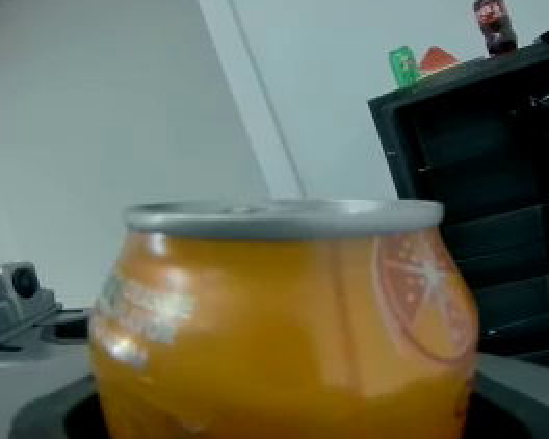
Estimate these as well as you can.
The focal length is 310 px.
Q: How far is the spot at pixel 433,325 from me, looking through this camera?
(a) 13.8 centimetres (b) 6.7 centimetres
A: (b)
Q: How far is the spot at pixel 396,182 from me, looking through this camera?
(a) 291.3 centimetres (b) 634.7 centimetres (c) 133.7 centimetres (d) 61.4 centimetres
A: (d)
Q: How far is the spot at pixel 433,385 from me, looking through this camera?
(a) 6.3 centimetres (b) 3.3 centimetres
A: (a)
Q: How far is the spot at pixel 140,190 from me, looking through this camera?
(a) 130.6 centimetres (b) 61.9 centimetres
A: (a)
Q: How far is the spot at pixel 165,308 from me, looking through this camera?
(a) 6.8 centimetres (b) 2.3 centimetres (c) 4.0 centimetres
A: (a)
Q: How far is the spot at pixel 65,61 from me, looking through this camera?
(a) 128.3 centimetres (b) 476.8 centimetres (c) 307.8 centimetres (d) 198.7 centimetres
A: (a)
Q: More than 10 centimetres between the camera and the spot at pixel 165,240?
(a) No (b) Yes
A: (a)
